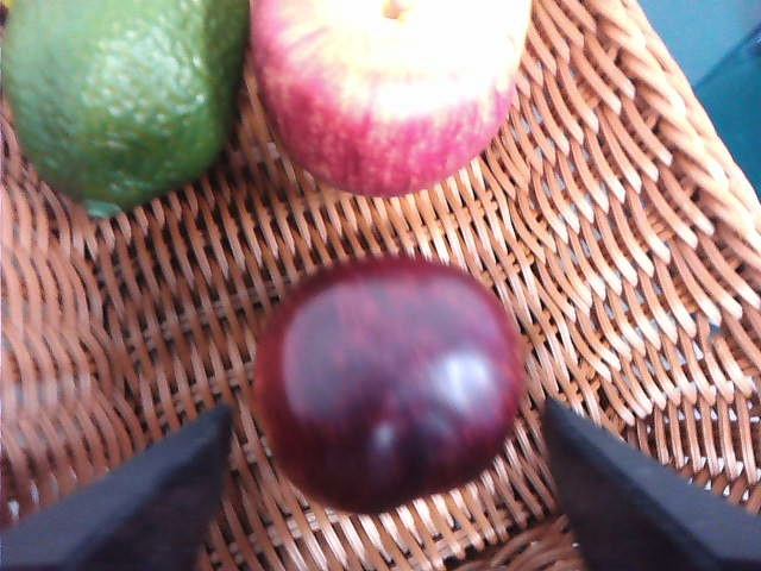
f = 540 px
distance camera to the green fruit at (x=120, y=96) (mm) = 127
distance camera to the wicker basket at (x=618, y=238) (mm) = 156
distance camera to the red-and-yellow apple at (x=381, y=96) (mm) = 119
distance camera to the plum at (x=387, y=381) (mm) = 102
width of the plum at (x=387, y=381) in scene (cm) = 6
